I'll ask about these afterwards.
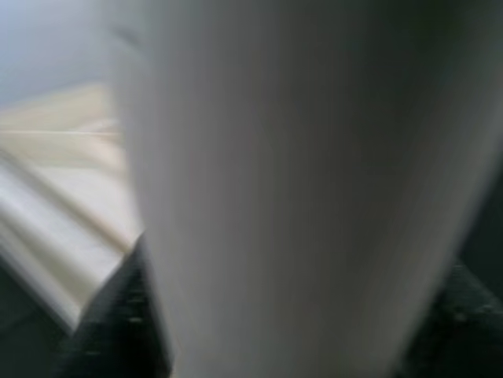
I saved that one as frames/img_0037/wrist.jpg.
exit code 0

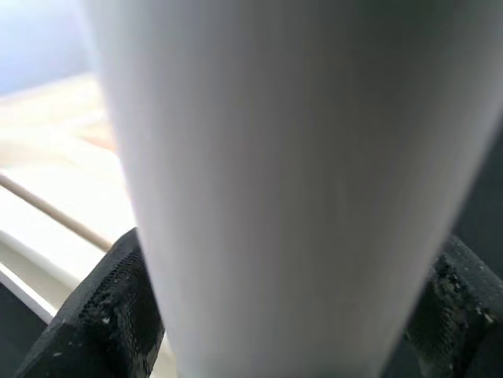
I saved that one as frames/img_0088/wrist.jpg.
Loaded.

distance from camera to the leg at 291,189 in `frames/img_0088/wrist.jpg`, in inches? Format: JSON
{"answer_in": 1.7}
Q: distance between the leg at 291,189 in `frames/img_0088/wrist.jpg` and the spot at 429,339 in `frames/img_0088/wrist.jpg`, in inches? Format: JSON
{"answer_in": 2.0}
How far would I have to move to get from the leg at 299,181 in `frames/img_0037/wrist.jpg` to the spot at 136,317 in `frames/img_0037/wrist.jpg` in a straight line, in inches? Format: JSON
{"answer_in": 1.6}
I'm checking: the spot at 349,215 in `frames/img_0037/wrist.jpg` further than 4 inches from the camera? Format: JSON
{"answer": false}
